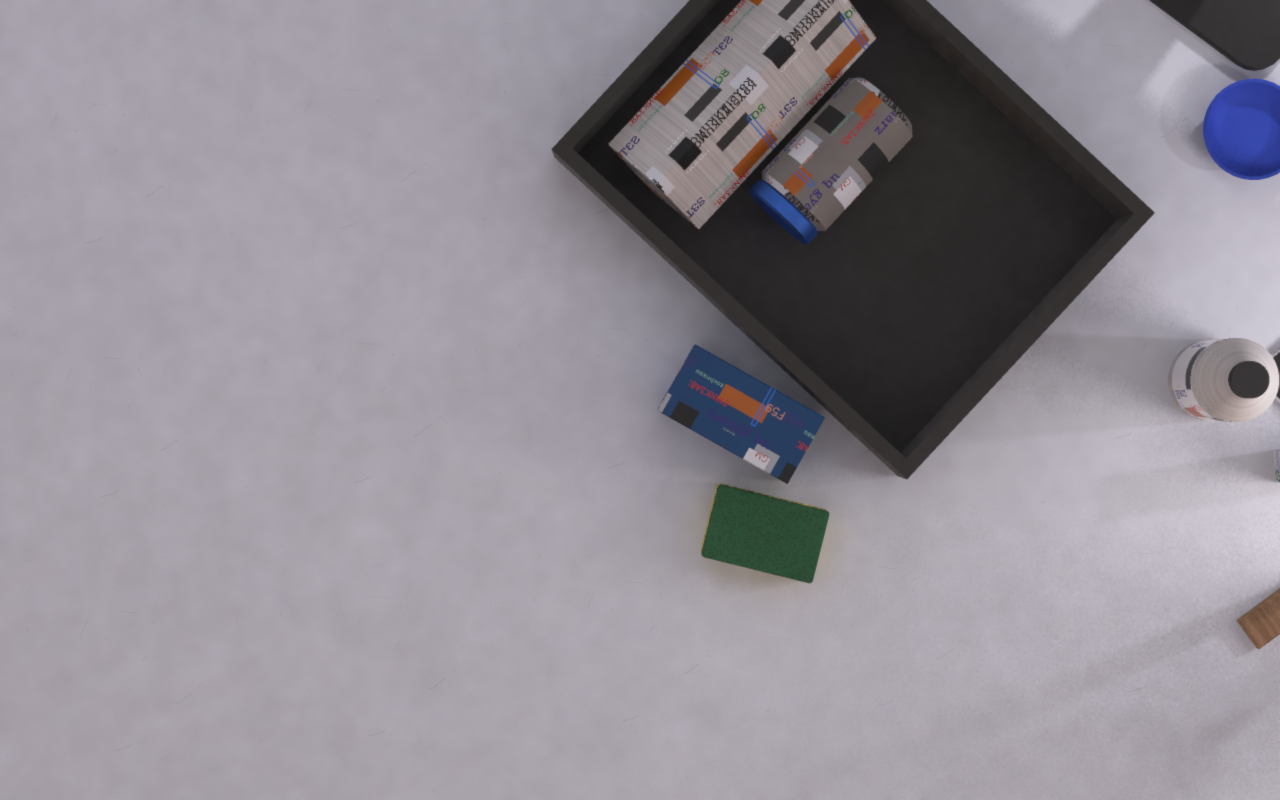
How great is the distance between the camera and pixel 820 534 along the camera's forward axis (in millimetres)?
2101

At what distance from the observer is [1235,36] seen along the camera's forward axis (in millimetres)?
2123

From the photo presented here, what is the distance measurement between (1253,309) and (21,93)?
3.503ft

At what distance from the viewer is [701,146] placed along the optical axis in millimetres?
2034

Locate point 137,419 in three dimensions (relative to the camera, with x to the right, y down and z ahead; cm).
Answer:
(-42.9, 1.7, 213.5)

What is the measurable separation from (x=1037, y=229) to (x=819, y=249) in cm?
18.7

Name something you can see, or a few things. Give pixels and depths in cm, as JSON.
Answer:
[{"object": "sponge", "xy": [764, 533], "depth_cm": 210.1}, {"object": "bowl", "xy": [1245, 129], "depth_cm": 212.9}]

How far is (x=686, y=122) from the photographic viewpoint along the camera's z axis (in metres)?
2.04

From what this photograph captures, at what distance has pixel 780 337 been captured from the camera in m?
2.13

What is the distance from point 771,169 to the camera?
2.08m

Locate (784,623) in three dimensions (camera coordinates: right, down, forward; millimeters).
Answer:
(123, 191, 2136)

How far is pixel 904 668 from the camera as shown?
213.6 cm

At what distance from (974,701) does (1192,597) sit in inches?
8.12

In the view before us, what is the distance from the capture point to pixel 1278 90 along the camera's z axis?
2.12 metres

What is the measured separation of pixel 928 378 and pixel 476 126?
0.44m
